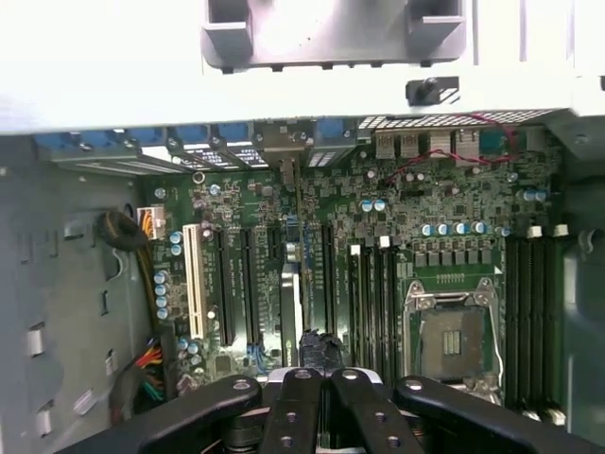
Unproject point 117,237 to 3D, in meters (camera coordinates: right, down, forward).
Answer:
(-0.110, 0.004, 0.222)

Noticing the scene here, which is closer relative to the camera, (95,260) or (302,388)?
(302,388)

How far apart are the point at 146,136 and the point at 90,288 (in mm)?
105

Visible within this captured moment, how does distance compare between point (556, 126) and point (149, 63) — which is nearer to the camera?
point (556, 126)

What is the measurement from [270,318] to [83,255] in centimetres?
14.0

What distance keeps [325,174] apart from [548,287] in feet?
0.650

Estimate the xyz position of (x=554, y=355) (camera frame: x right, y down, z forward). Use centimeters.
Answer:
(20.3, 9.9, 29.6)

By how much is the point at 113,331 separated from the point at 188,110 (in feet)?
0.566

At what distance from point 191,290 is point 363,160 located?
0.161 metres

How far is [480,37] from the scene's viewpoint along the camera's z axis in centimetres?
29.6

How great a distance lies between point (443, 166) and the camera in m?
0.284

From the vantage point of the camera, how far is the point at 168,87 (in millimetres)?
131

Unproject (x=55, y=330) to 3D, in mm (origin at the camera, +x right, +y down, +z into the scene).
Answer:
(-122, 49, 182)

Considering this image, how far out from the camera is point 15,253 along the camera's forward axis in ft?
0.520

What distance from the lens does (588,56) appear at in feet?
0.980

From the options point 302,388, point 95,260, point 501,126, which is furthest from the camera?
point 501,126

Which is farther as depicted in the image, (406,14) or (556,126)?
(406,14)

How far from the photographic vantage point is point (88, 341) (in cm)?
21.0

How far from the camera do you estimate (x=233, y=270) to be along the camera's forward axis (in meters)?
0.288

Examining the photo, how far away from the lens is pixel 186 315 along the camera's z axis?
0.947ft

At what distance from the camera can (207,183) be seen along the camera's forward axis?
11.11 inches

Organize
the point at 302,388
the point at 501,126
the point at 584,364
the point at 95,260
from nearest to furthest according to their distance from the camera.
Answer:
the point at 302,388
the point at 95,260
the point at 501,126
the point at 584,364

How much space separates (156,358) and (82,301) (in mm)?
79
